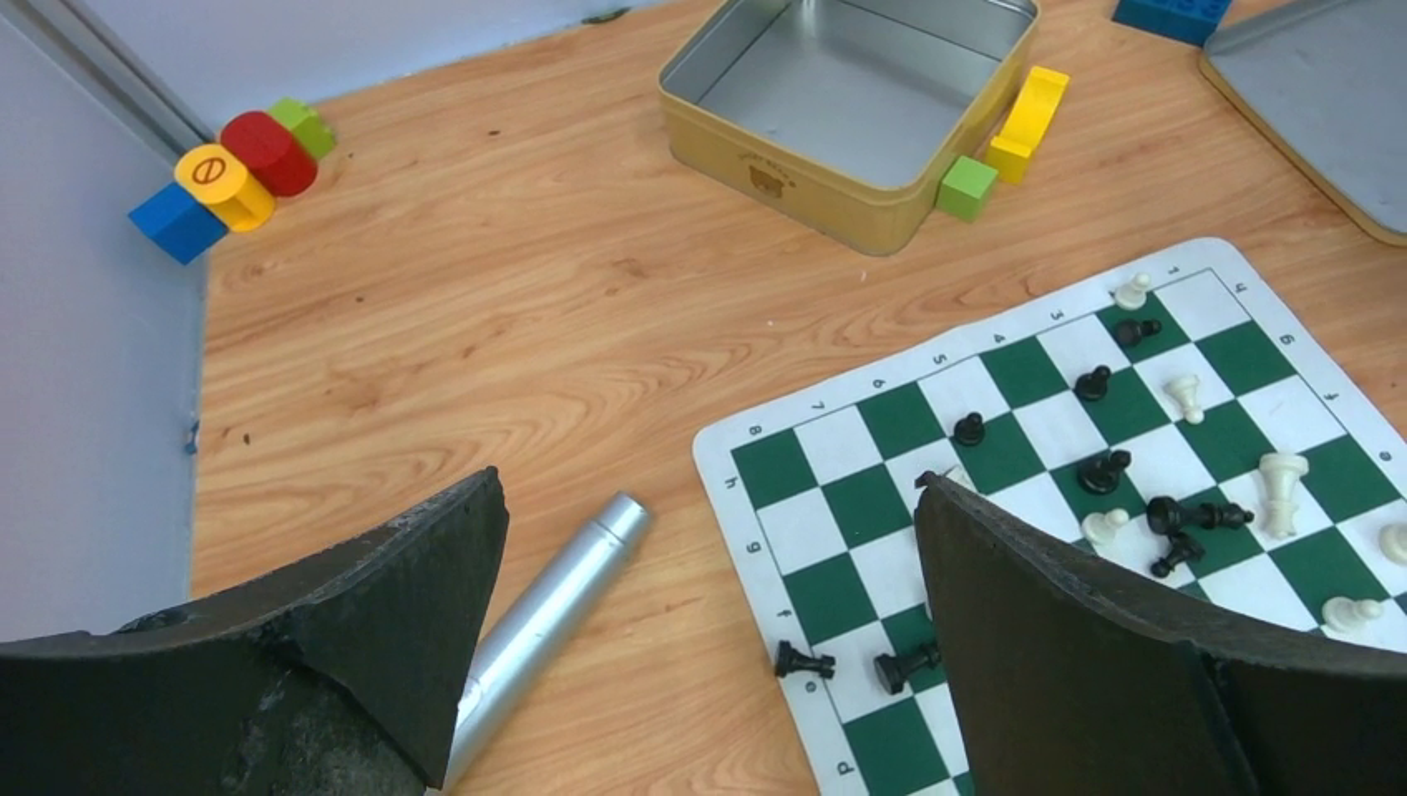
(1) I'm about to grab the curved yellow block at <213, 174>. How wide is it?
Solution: 3.8 cm
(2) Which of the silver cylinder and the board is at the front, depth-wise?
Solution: the silver cylinder
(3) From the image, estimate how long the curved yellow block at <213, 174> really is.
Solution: 6.7 cm
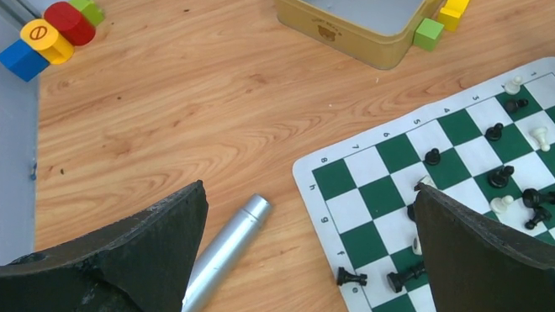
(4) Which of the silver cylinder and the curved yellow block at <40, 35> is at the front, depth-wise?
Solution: the silver cylinder
